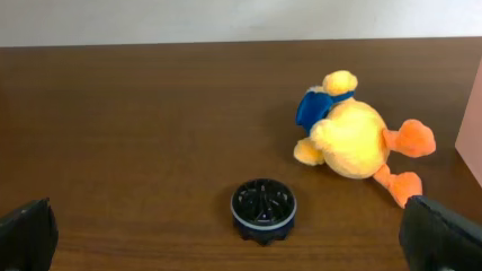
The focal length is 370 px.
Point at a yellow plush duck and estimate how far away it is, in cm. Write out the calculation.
Location: (350, 141)
Edges: (299, 105), (414, 156)
Size in pixels = √((414 − 299)² + (156 − 105)²) = 126 px
True size ≈ 10.9 cm
Distance = focal length × true size ÷ size in pixels = 370 × 10.9 ÷ 126 = 32.0 cm
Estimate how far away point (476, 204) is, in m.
0.300
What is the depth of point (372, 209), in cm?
30.4
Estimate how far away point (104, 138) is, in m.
0.416
